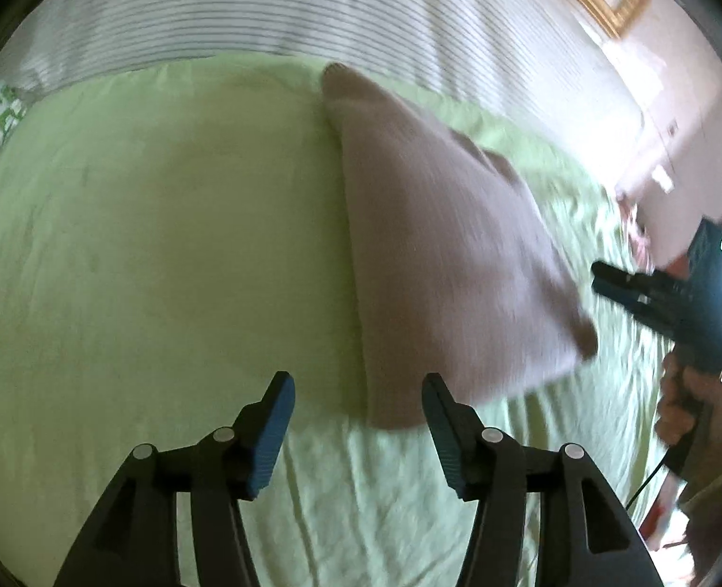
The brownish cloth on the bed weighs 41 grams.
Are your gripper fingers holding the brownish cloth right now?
No, the cloth is lying on the bed and isn't held by my gripper.
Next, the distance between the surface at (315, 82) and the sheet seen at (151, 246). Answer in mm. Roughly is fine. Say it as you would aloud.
two hundred thirty-seven millimetres
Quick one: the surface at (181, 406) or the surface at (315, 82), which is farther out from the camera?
the surface at (315, 82)
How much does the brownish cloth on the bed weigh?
The brownish cloth weighs 41 grams.
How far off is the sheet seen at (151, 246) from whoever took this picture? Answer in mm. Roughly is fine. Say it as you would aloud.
one hundred fifty-seven millimetres
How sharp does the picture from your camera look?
Soft and slightly blurry
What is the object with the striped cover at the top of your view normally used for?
Resting the head on
